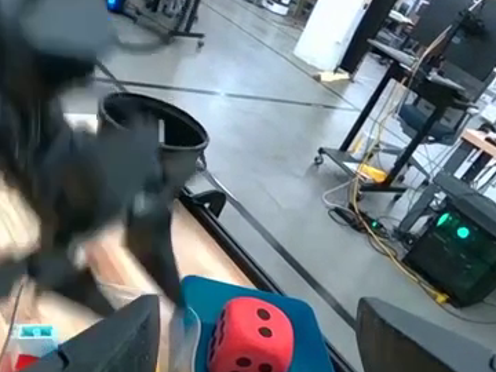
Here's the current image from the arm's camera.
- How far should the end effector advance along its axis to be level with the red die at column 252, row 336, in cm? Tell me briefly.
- Still 32.4 centimetres.
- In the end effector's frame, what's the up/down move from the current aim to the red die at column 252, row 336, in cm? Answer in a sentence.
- You need 21.6 centimetres down.
